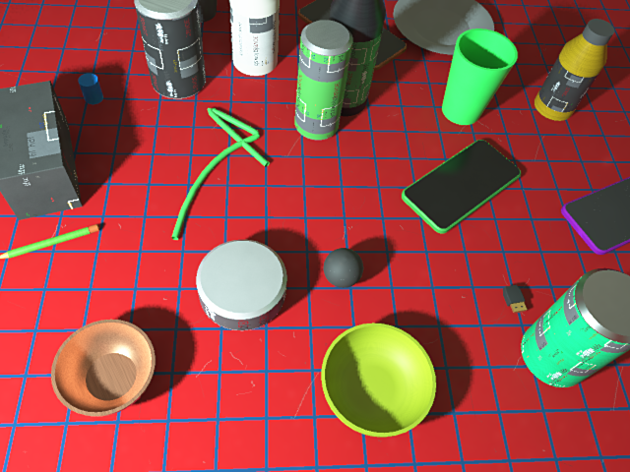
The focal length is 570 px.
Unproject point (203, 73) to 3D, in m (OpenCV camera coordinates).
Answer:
(-0.135, -0.197, 0.693)

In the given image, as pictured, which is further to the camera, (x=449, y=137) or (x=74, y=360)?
(x=449, y=137)

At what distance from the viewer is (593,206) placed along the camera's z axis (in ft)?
2.138

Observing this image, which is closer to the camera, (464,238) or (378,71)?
(464,238)

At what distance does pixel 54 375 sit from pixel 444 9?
69.4cm

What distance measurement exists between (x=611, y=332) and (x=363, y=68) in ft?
1.231

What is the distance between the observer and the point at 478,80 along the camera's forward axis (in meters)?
0.642

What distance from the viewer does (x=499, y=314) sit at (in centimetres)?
57.9

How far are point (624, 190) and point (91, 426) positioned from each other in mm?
619

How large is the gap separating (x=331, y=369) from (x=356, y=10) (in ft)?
1.176

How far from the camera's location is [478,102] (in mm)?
676

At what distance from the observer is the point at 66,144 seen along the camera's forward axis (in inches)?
23.83

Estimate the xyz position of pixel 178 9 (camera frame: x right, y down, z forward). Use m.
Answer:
(-0.143, -0.237, 0.600)

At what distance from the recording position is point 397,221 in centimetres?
62.9

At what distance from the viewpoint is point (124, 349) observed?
1.711ft

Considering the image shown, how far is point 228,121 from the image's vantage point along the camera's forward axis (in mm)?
682

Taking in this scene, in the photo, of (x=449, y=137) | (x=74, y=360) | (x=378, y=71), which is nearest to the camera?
(x=74, y=360)
